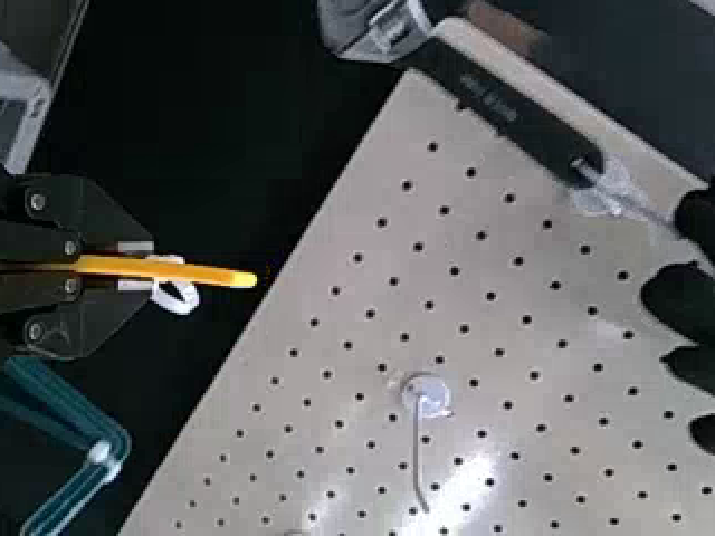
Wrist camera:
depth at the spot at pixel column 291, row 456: 0.375 m
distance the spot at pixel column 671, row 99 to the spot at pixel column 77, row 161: 0.423 m
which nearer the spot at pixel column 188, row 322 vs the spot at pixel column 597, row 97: the spot at pixel column 597, row 97
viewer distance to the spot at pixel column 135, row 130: 0.357 m
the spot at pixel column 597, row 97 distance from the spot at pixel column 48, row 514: 0.369 m
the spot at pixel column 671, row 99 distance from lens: 0.304 m
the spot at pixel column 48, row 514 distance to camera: 0.197 m
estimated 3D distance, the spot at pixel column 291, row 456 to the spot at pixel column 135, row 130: 0.276 m
